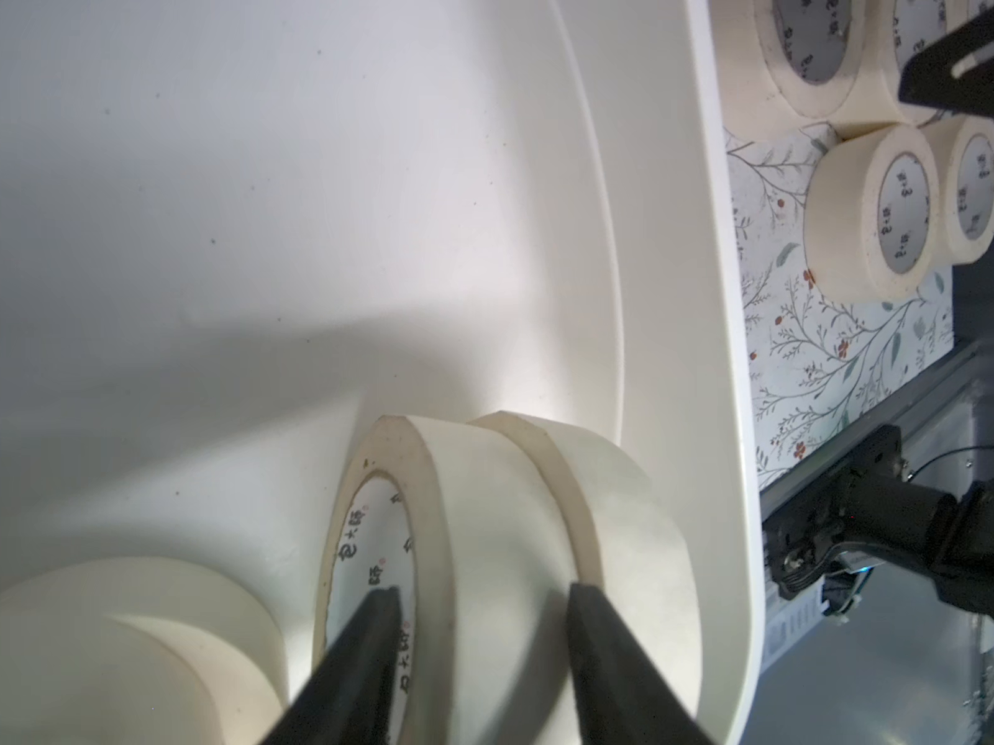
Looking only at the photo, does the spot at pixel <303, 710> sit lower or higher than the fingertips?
Lower.
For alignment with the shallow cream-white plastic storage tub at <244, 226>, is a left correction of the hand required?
Yes.
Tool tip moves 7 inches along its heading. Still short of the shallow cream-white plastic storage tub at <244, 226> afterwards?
No.
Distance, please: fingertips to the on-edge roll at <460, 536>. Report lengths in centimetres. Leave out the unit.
2.4
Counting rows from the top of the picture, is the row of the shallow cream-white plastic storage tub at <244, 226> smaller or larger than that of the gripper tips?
Smaller.
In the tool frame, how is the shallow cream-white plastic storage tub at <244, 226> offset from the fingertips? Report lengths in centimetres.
8.5 left, then 6.4 up, then 9.6 forward
